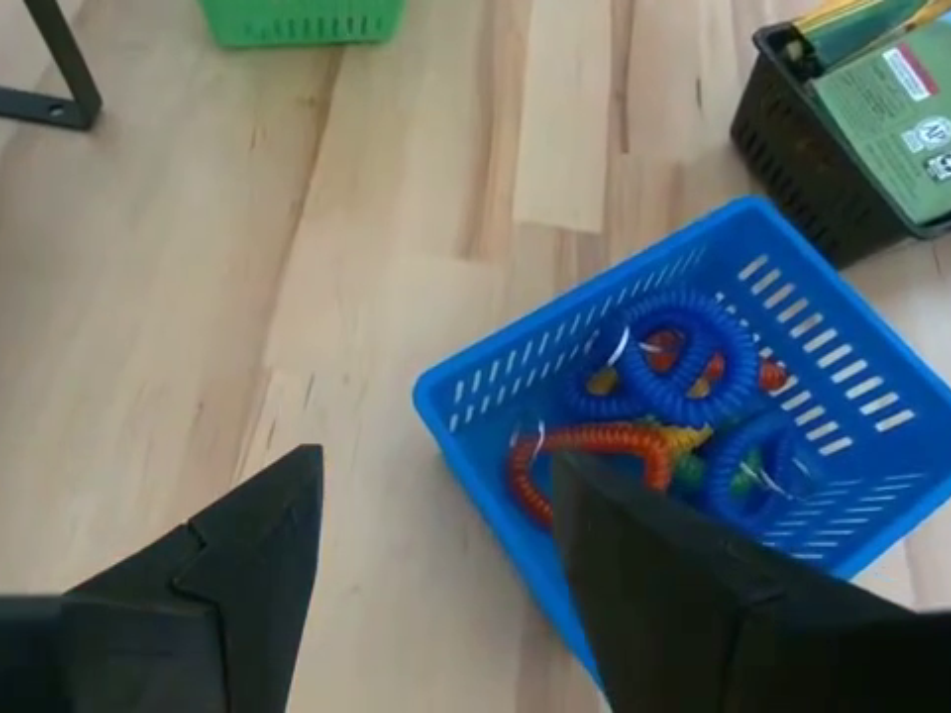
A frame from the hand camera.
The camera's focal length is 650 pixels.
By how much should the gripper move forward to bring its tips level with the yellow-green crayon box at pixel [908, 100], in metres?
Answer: 0.170
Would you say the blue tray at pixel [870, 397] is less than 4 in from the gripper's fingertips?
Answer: no
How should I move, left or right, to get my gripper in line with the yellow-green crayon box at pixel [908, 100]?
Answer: right
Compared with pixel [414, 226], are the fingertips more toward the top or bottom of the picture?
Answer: bottom
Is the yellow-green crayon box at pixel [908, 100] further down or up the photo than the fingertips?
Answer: up
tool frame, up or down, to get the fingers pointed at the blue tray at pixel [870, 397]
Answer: down
